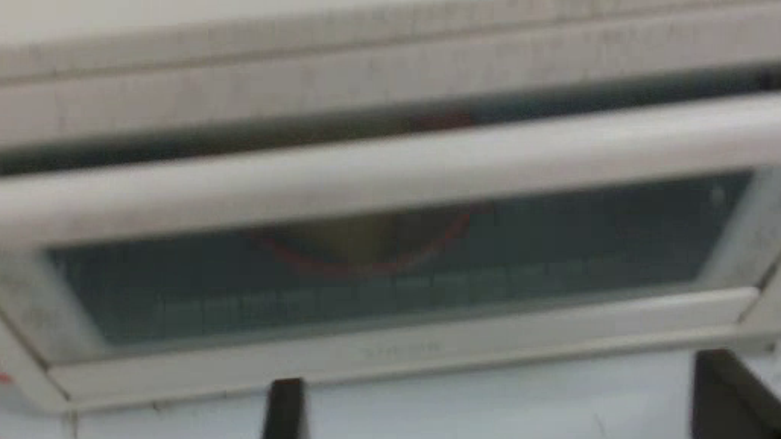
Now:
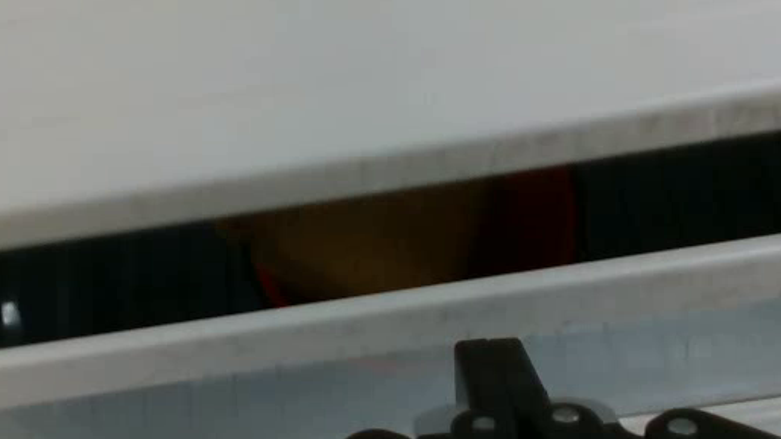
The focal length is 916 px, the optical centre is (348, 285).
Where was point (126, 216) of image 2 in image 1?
[169, 48]
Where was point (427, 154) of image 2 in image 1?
[372, 13]
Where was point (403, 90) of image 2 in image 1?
out of view
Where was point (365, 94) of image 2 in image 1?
out of view
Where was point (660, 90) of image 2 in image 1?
out of view
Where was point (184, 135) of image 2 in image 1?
out of view
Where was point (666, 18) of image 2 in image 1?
out of view
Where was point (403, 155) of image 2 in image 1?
[356, 13]
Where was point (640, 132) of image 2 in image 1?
[507, 9]
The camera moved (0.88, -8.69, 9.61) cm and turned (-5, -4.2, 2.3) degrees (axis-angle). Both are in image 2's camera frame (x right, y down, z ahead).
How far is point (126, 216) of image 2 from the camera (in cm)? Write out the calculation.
In image 1: (169, 48)
Lens distortion: small
With the camera's turn undone = (169, 48) rotated by (5, 4.2, -2.3) degrees = (223, -30)
Parallax in y = -30 - 216 = -246 px
Pixels from centre = -30 - 285 = -315 px
Depth = (focal length × move down - pixels from centre × move ahead) / parallax = (916 × (-8.69) - (-315) × 9.61) / (-246) = (-7960.04 - (-3027.15)) / (-246) = -4932.89 / (-246) = 20.1 cm
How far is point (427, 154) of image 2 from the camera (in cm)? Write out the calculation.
In image 1: (372, 13)
Lens distortion: small
With the camera's turn undone = (372, 13) rotated by (5, 4.2, -2.3) degrees = (428, -80)
Parallax in y = -80 - 154 = -234 px
Pixels from centre = -80 - 285 = -365 px
Depth = (focal length × move down - pixels from centre × move ahead) / parallax = (916 × (-8.69) - (-365) × 9.61) / (-234) = (-7960.04 - (-3507.65)) / (-234) = -4452.39 / (-234) = 19.0 cm
